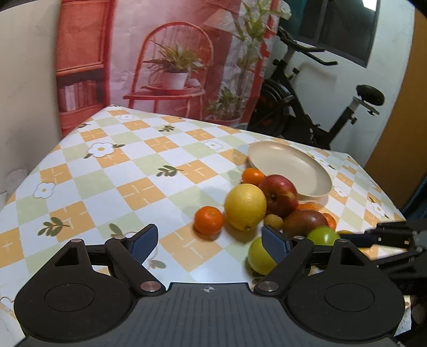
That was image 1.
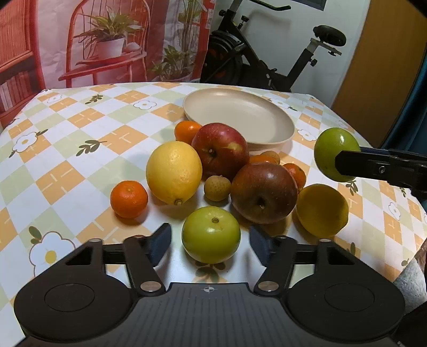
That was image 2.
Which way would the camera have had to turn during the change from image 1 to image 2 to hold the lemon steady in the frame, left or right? left
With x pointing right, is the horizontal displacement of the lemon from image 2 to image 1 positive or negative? positive
